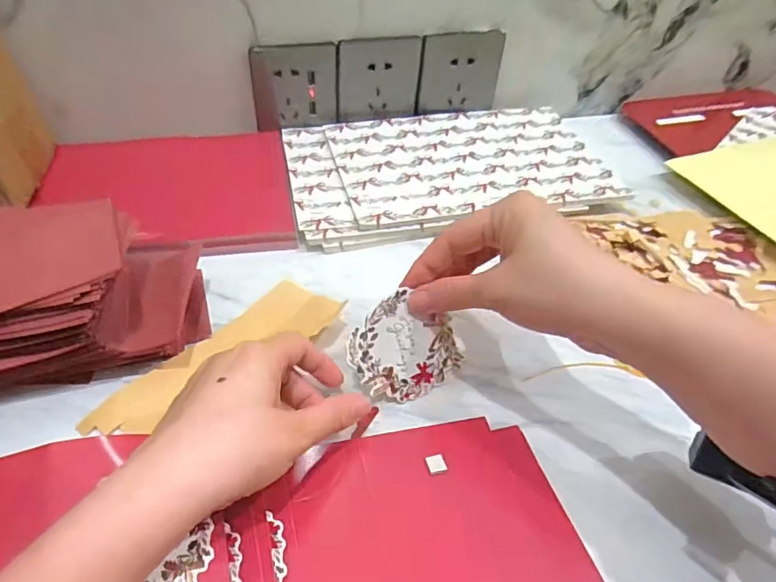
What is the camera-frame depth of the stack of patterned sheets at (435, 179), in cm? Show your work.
Edge pixels: (295, 226), (617, 175)
Physical size across the view ≈ 31.7 cm
Apparent size = sqrt((617 - 295)^2 + (226 - 175)^2) = 326 px
Focal length ≈ 510 px
Distance = focal length * physical size / apparent size = 510 * 31.7 / 326 = 49.6 cm
